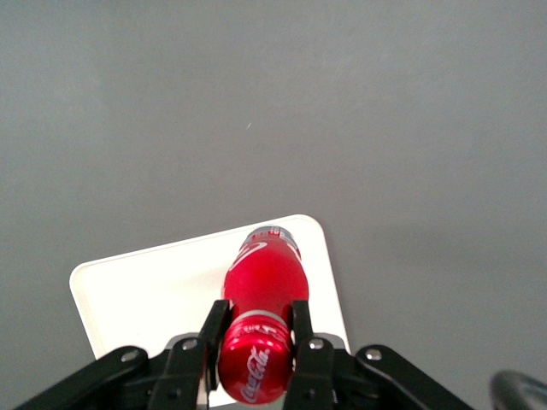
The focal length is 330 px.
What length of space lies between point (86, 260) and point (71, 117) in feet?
0.667

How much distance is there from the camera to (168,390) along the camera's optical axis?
84mm

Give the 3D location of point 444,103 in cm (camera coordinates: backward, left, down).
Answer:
(-43.0, -21.9, -13.4)

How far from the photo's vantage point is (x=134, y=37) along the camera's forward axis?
0.424m

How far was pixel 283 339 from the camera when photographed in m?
0.108

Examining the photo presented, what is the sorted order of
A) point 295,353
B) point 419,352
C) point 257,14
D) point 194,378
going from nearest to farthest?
point 194,378 → point 295,353 → point 257,14 → point 419,352

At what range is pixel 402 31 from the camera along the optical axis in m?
0.416

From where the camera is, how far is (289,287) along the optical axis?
150 mm

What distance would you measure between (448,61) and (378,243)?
25.6 centimetres

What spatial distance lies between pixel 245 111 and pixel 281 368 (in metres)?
0.379

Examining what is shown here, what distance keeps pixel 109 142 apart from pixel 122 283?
0.203 metres

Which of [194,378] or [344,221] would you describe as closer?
[194,378]

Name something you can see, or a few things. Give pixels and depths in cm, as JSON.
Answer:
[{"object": "tray", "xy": [163, 291], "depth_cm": 48.1}, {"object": "red cap", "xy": [253, 367], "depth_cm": 10.4}, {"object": "bottle", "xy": [263, 278], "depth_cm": 15.2}]

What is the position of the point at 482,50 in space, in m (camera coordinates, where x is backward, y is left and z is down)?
(-0.418, -0.263, -0.199)

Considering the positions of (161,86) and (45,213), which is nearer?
(161,86)

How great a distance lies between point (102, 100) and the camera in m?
0.438

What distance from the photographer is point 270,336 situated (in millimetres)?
106

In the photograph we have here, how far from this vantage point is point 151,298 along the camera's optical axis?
48.3 cm
